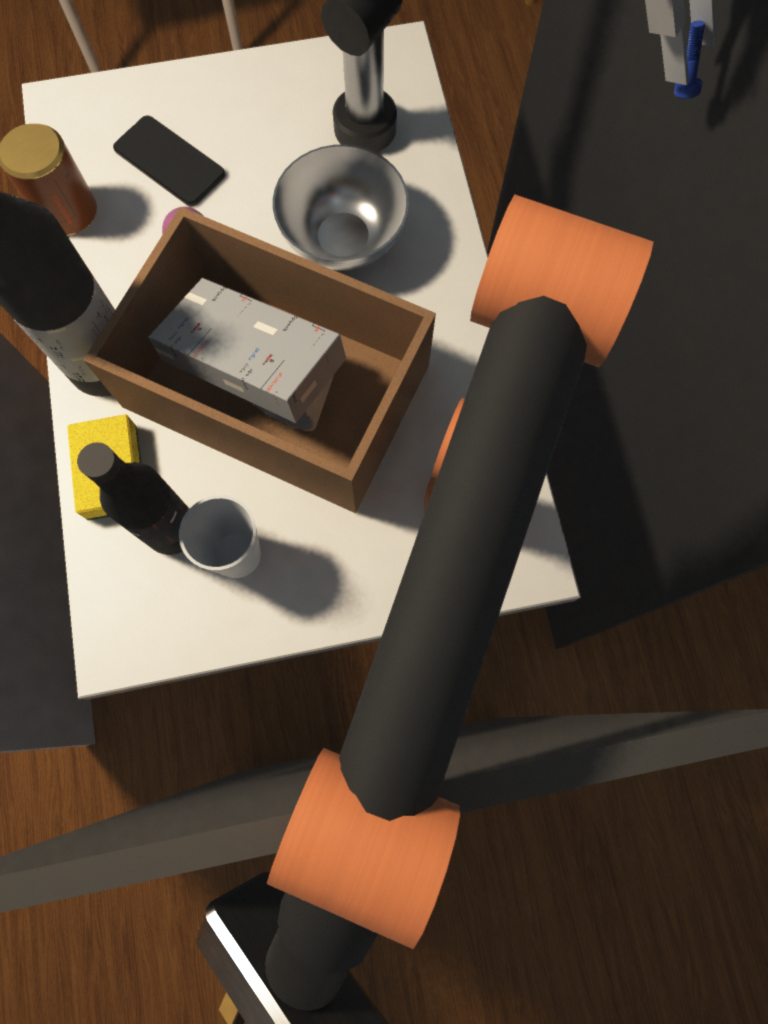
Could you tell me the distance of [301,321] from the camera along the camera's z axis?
776 mm

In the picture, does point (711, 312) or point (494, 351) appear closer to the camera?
point (494, 351)

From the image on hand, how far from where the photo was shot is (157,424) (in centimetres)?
87.6

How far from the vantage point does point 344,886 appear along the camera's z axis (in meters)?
0.377

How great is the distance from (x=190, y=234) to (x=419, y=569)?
59.5cm

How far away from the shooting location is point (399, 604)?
1.355 feet

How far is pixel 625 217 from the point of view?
3.053 feet

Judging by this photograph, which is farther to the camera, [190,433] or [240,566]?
[190,433]

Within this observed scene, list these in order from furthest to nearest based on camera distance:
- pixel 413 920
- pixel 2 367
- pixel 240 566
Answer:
pixel 2 367, pixel 240 566, pixel 413 920

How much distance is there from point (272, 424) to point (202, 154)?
379 millimetres

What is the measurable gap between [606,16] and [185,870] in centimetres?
97.1

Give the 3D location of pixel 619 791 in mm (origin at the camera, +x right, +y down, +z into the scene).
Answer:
(498, 591, 1607)

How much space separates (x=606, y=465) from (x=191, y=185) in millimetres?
702

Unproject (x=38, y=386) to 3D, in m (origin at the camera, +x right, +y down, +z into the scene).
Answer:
(-0.773, -0.281, 1.700)

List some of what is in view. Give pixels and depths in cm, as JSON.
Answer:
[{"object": "bottle", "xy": [135, 497], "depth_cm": 67.8}, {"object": "bowl", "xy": [341, 206], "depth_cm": 94.7}]

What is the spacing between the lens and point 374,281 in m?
0.926

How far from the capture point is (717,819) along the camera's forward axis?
159.3 centimetres

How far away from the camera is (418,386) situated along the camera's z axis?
0.888 m
